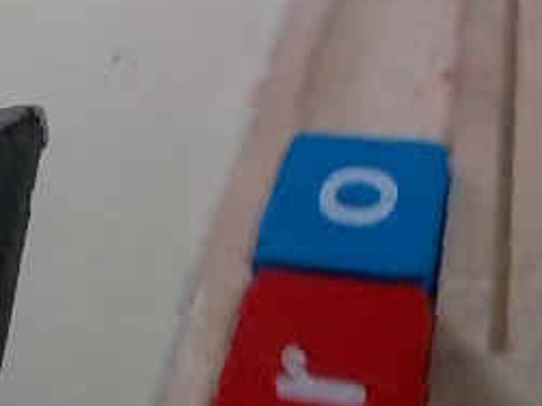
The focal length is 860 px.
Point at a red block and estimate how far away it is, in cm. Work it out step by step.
Location: (316, 385)
Endpoints: (226, 362), (426, 397)
Apparent span = √((426 - 226)² + (397 - 362)²) = 203 px
Real span ≈ 3.2 cm
Depth = focal length × real span / apparent span = 860 × 3.2 / 203 = 13.6 cm
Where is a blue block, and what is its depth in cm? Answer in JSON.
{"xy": [357, 201], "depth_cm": 16.0}
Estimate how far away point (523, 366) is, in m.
0.13
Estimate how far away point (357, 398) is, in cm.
13.0
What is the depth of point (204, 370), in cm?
14.1
